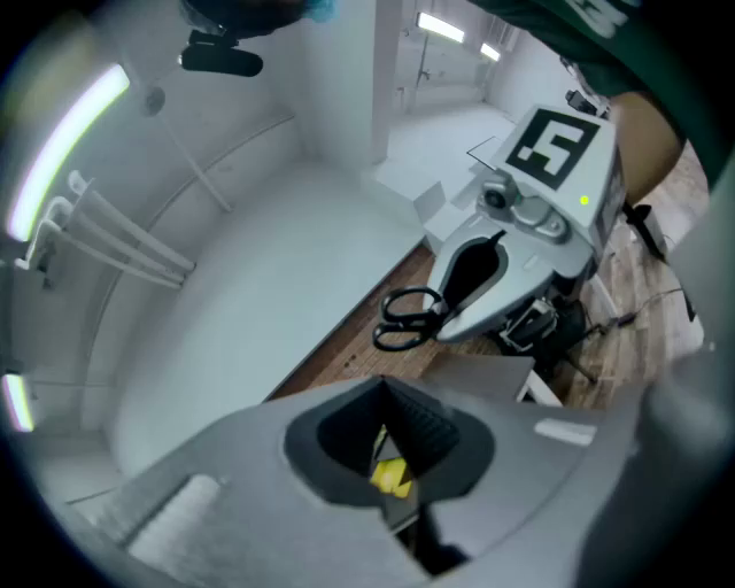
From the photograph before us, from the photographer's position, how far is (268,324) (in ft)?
3.555

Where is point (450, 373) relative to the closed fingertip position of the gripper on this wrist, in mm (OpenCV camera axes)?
(406, 378, 713)

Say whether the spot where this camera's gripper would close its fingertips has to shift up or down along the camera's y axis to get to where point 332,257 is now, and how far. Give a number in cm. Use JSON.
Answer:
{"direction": "up", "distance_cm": 30.9}

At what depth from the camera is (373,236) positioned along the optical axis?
130.8 centimetres

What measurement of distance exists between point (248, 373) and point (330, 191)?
1629 mm

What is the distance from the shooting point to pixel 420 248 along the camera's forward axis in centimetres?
144.2

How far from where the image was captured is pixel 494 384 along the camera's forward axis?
0.511m

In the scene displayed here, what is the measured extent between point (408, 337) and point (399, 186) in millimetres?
1134

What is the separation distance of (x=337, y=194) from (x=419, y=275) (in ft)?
3.358

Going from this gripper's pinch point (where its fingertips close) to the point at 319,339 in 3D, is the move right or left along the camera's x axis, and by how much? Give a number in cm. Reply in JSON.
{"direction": "left", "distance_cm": 34.8}

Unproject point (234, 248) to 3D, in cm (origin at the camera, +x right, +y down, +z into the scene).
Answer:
(-118.7, -38.0, 124.4)

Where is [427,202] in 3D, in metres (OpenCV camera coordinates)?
(0.433, -0.706, 1.237)

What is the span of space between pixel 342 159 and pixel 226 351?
1916 mm

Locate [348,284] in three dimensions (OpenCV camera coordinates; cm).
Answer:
(-16.5, -5.8, 118.7)

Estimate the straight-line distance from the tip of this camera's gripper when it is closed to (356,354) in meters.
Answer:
1.148

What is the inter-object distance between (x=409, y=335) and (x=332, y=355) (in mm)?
573

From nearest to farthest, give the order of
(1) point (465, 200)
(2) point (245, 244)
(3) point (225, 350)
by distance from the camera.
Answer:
1. (3) point (225, 350)
2. (2) point (245, 244)
3. (1) point (465, 200)

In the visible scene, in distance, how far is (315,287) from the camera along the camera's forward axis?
1170mm

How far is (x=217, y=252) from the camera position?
1.233 meters

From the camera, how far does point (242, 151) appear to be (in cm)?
110.3

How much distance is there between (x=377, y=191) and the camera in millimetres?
1288

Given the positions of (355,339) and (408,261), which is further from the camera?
(408,261)

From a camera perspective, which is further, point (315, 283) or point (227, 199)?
point (227, 199)

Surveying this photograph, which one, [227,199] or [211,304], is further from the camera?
[227,199]

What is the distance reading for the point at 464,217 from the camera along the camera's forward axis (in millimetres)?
1320

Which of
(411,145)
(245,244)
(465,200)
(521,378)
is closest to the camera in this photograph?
(521,378)

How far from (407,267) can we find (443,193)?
730mm
